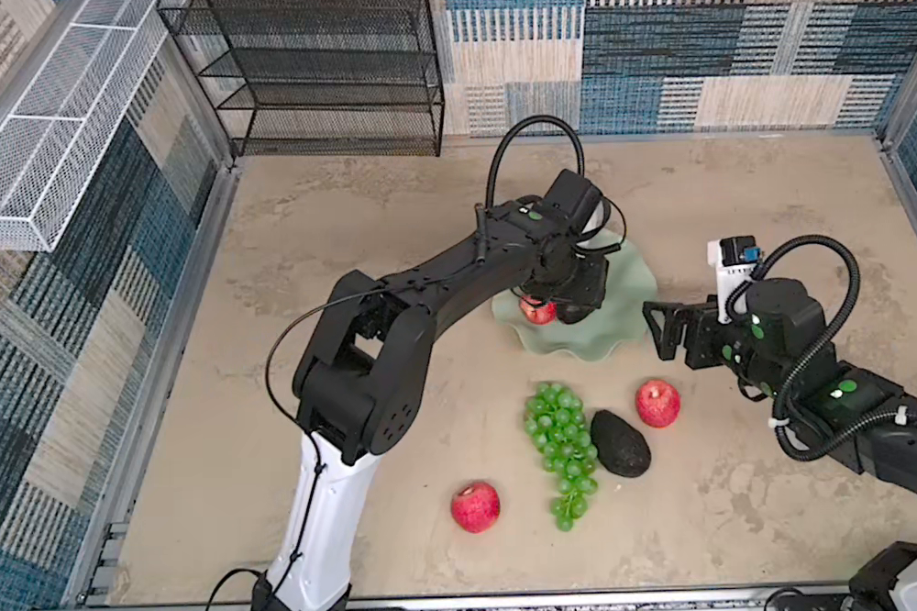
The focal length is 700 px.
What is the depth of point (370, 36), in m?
1.112
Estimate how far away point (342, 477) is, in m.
0.575
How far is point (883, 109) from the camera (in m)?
1.236
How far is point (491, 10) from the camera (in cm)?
107.5
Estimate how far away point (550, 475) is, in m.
0.849
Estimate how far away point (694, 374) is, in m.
0.952
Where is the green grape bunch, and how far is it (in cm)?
(558, 427), 86.8 cm
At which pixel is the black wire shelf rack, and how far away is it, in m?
(302, 52), 1.129 m
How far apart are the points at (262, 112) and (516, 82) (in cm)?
43.7
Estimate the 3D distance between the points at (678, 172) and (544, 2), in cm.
36.3
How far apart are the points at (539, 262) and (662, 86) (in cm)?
57.1
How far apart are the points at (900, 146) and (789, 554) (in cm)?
77.5
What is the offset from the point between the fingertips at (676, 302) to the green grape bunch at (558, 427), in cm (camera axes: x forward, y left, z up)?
1.5, 14.3, -15.9
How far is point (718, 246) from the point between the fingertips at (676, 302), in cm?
12.1
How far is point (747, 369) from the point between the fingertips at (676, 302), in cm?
15.9
